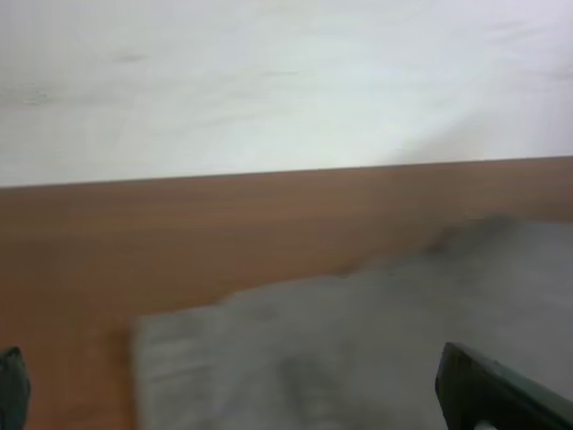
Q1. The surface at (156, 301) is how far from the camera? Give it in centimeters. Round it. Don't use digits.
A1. thirty-eight centimetres

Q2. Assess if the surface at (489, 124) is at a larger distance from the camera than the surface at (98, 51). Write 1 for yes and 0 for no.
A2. 1

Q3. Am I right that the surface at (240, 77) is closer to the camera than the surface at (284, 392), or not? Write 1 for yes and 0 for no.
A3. 0

